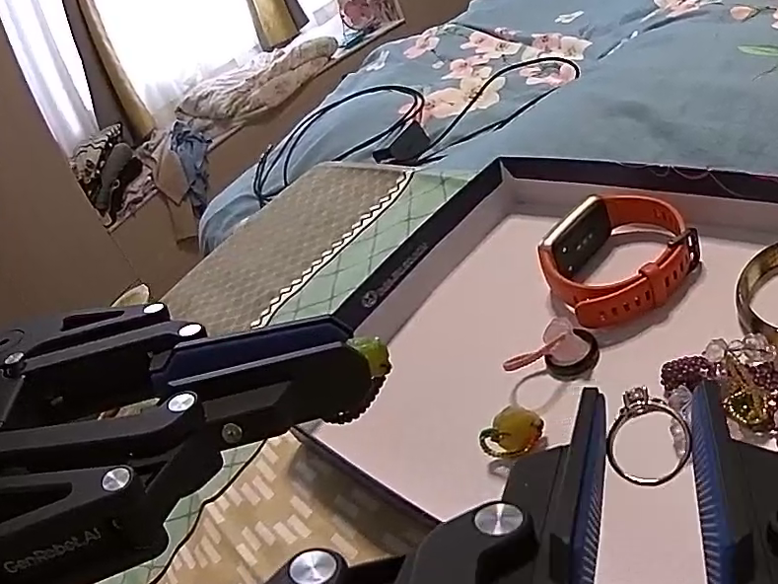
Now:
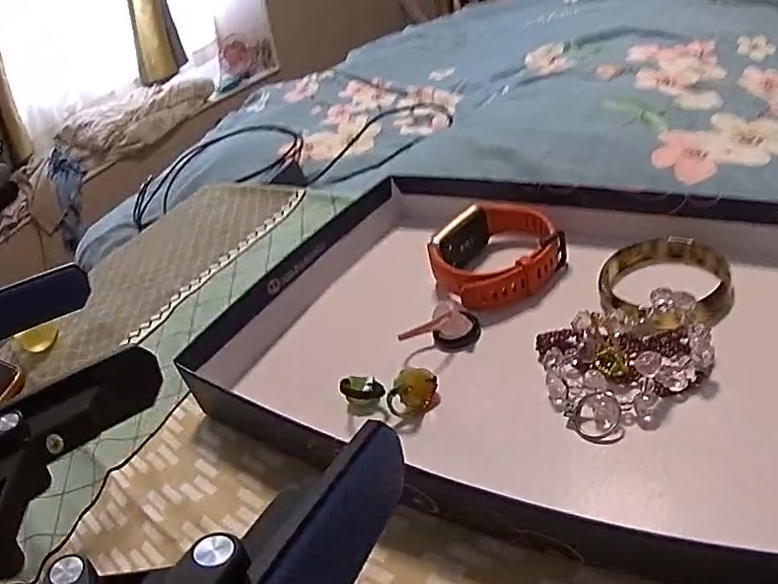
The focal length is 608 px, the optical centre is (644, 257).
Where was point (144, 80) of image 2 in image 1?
[264, 45]
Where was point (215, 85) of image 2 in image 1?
[338, 42]
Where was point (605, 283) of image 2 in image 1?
[744, 295]
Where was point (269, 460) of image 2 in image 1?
[364, 502]
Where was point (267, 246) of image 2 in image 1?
[372, 237]
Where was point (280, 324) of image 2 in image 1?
[380, 338]
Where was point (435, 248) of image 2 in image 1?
[547, 251]
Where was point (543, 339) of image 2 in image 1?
[670, 371]
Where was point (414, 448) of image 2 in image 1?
hidden
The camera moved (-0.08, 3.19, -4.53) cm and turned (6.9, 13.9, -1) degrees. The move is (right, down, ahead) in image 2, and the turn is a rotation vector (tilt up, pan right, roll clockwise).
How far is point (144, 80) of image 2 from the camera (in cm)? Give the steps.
Same point in image 1: (264, 45)
Lens distortion: too large to triangulate
Depth by eye ~ 175.9 cm
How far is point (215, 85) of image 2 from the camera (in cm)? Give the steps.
Same point in image 1: (338, 42)
Lens distortion: too large to triangulate
Depth by eye ~ 187.0 cm
